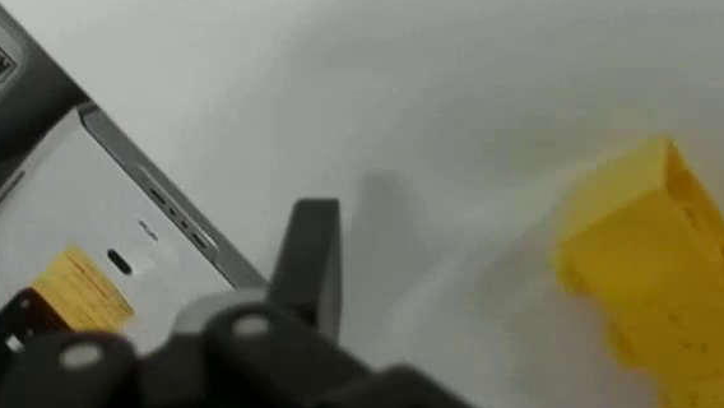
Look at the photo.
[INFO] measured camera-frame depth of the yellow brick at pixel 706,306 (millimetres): 155
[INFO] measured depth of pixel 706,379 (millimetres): 160
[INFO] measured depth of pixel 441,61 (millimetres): 181
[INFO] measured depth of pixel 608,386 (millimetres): 192
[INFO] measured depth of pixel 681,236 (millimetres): 153
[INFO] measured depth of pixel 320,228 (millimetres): 143
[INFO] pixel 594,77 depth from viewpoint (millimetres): 173
